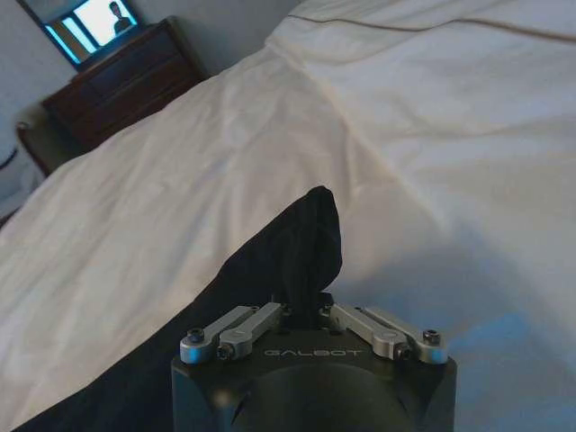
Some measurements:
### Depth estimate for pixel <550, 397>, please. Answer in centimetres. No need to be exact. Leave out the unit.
19

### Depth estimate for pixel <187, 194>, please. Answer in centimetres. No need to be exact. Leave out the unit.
62

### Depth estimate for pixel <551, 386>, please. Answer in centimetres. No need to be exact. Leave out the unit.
19

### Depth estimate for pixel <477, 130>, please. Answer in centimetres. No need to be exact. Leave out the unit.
29

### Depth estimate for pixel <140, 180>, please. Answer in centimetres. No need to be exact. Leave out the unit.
82

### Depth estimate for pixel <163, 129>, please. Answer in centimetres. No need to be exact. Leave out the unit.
109

